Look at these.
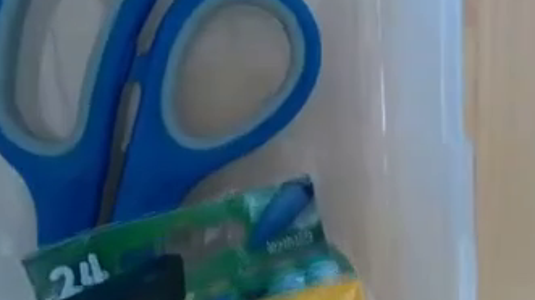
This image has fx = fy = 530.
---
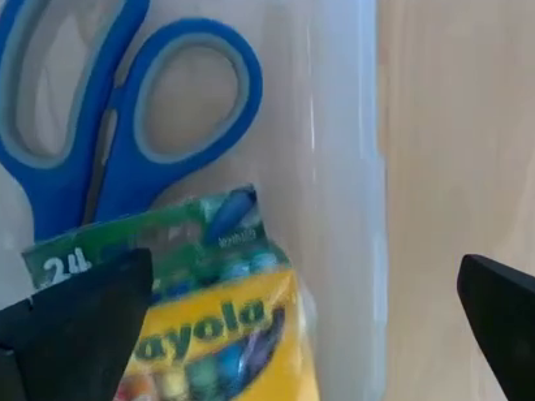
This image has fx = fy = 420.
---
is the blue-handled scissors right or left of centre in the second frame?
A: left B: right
A
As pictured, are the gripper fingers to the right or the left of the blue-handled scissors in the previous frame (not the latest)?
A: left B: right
B
